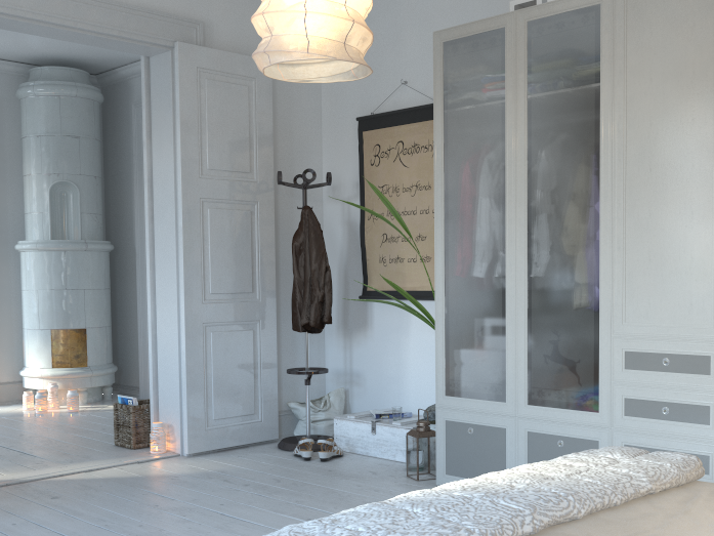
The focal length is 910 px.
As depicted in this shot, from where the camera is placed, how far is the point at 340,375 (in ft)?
19.4

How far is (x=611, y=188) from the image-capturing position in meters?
3.67

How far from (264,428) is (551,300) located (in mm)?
2422

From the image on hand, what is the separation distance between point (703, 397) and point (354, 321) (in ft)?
9.15

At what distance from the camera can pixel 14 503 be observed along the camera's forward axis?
4.18m

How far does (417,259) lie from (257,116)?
130 centimetres

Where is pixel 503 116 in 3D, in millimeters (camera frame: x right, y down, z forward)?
(1138, -1172, 7112)

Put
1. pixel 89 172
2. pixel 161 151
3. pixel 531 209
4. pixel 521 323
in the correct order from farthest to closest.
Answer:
pixel 89 172, pixel 531 209, pixel 161 151, pixel 521 323

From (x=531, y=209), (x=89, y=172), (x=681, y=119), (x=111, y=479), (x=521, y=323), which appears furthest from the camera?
(x=89, y=172)

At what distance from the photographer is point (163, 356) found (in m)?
5.37

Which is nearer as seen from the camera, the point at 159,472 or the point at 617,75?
the point at 617,75

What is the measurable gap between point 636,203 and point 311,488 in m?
2.04

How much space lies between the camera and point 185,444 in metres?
5.19

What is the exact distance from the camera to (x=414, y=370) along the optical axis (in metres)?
5.45

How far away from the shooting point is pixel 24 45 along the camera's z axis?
23.5 feet

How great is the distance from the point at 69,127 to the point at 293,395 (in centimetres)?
317

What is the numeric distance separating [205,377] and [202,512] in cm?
140

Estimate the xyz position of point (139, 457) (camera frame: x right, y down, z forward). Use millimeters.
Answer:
(-1236, 1079, 5151)

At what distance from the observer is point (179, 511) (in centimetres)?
398

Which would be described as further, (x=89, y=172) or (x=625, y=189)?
(x=89, y=172)

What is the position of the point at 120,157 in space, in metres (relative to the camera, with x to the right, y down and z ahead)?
(-2.06, -0.96, 8.08)

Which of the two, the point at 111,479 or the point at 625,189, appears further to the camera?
the point at 111,479

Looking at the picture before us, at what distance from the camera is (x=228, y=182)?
5.42 m
